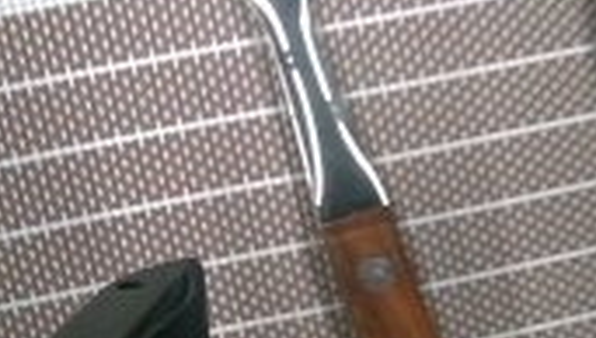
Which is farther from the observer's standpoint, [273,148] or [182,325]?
[273,148]

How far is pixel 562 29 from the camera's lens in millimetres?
141

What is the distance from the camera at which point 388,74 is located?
0.471 feet

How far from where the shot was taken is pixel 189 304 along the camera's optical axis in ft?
0.300

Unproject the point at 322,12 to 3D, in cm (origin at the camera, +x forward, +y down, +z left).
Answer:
(14.4, -2.8, -0.5)

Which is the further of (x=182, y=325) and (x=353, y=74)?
(x=353, y=74)

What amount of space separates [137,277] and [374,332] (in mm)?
56

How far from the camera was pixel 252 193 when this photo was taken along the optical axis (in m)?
0.145

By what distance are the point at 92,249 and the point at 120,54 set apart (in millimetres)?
36

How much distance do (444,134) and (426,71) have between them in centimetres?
1.2

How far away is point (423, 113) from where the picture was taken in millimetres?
144

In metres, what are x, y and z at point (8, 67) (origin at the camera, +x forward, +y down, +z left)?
(0.147, -0.017, 0.050)

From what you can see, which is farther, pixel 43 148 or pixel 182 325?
pixel 43 148

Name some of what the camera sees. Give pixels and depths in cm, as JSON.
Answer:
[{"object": "fork", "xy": [357, 207], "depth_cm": 14.0}]

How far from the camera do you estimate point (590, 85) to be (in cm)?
14.2

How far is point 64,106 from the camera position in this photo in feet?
0.481

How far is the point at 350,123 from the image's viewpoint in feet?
0.466

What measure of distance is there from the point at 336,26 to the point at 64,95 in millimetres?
50
